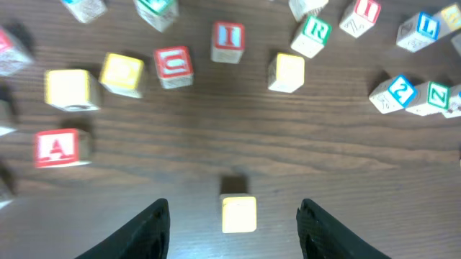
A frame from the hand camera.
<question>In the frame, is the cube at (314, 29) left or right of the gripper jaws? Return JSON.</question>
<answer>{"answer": "right"}</answer>
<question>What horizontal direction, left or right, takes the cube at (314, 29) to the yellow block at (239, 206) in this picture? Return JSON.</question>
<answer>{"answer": "left"}</answer>
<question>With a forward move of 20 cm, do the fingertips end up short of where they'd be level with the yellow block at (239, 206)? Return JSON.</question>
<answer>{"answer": false}</answer>
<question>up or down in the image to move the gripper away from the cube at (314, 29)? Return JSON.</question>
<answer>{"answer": "down"}</answer>
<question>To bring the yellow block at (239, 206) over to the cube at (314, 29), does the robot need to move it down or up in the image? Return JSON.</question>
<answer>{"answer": "up"}</answer>
